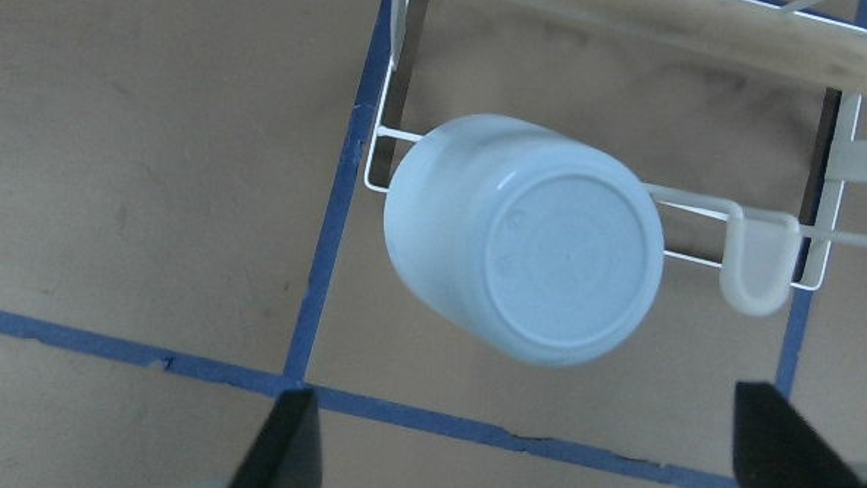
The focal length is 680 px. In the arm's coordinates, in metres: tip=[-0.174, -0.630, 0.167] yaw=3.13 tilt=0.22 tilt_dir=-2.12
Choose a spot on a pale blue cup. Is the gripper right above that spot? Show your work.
Pale blue cup: at (520, 238)
Spot straight below the gripper: (459, 303)
Error right in the picture ~ 0.002 m
Error up in the picture ~ 0.038 m
Picture right, in the arm's axes = (cos(yaw), sin(yaw)) = (cos(3.13), sin(3.13)) = (-1.000, 0.012)
Picture up, in the arm's axes = (-sin(yaw), cos(yaw)) = (-0.012, -1.000)
Move = error right * picture right + error up * picture up = 0.002 * (-1.000, 0.012) + 0.038 * (-0.012, -1.000) = (-0.002, -0.038) m
New position = tip + move = (-0.174, -0.630) + (-0.002, -0.038) = (-0.176, -0.668) m
Distance to move = sqrt((-0.002)**2 + (-0.038)**2) = 0.038 m
Lined up (within 0.02 m)? 0.038 >= 0.02, so no
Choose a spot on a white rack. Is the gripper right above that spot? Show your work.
White rack: at (763, 270)
Spot straight below the gripper: (459, 303)
Error right in the picture ~ 0.068 m
Error up in the picture ~ 0.028 m
Picture right, in the arm's axes = (cos(yaw), sin(yaw)) = (cos(3.13), sin(3.13)) = (-1.000, 0.012)
Picture up, in the arm's axes = (-sin(yaw), cos(yaw)) = (-0.012, -1.000)
Move = error right * picture right + error up * picture up = 0.068 * (-1.000, 0.012) + 0.028 * (-0.012, -1.000) = (-0.068, -0.027) m
New position = tip + move = (-0.174, -0.630) + (-0.068, -0.027) = (-0.242, -0.657) m
Distance to move = sqrt((-0.068)**2 + (-0.027)**2) = 0.073 m
Lined up (within 0.02 m)? 0.073 >= 0.02, so no
